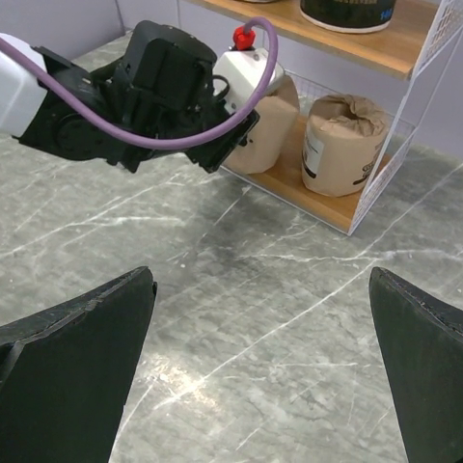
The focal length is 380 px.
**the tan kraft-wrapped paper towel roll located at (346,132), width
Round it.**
around 10 cm

